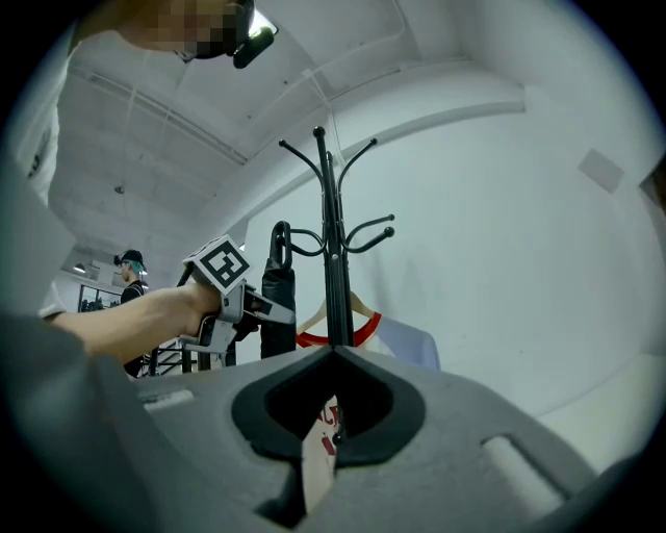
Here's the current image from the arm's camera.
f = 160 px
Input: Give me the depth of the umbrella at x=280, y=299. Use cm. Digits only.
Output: 27.9
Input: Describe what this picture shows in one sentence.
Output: A fisheye view from a gripper shows a person's arm using another gripper with a black-and-white marker cube beside a black coat stand, where a folded umbrella and clothing hang in a white room.
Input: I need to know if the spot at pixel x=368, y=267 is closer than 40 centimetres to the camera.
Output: no
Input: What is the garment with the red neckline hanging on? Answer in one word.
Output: Hanger
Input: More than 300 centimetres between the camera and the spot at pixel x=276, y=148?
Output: no
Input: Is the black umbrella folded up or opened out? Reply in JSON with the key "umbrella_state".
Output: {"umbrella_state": "folded"}
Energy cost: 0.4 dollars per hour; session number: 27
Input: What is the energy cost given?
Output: 0.4 dollars per hour
